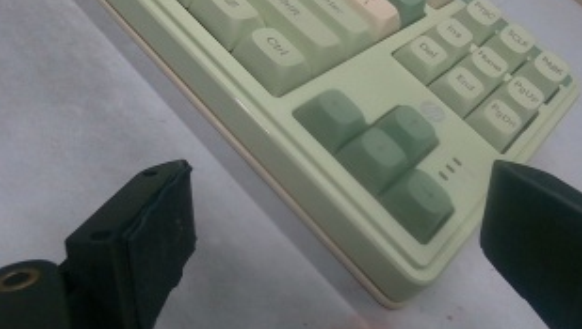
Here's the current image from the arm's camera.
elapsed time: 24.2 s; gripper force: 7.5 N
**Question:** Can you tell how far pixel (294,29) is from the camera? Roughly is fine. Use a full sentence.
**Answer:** In camera coordinates, pixel (294,29) has a depth of 14 cm.

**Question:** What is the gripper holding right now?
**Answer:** Nothing

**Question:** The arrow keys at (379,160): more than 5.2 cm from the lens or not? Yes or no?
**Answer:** Yes

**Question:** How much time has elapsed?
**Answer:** The elapsed time is 24.2 s.

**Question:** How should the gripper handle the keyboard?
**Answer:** Grip it gently by the edges of its case so that no keys are pressed or pulled loose.

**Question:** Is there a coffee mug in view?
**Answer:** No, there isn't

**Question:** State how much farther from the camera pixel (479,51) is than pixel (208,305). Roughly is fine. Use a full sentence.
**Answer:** The distance from the camera to pixel (479,51) exceeds that to pixel (208,305) by 5 cm.

